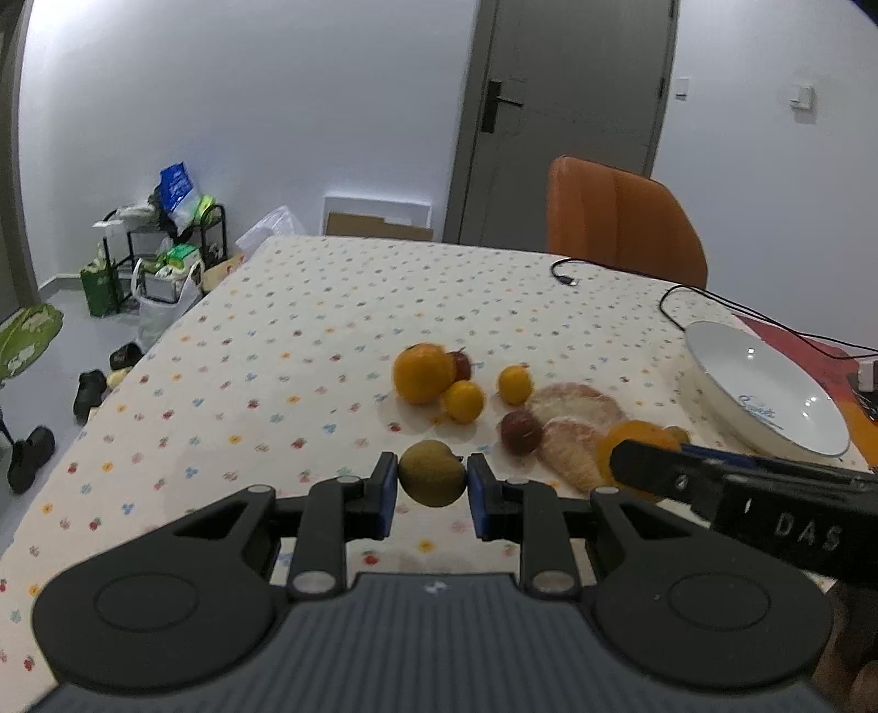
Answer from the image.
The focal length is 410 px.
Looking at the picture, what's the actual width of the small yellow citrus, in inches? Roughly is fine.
1 inch
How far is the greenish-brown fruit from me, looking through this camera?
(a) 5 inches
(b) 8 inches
a
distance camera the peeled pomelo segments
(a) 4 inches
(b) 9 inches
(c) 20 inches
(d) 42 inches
b
